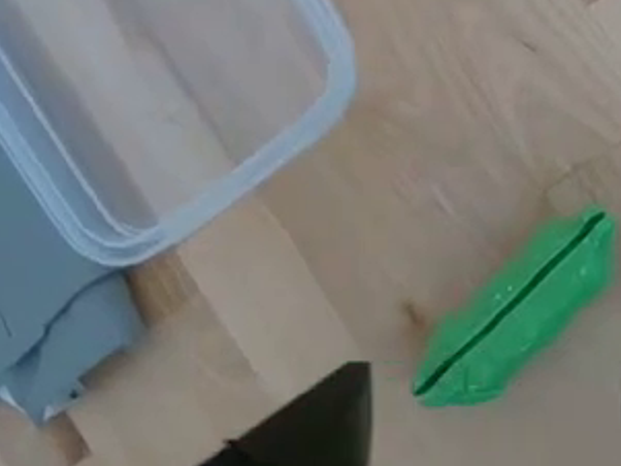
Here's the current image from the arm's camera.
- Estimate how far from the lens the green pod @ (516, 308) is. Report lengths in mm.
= 215
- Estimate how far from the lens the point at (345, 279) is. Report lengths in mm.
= 267
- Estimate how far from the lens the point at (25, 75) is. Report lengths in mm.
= 310
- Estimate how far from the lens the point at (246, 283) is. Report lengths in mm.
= 284
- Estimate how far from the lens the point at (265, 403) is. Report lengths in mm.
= 288
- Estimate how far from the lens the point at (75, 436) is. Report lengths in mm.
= 328
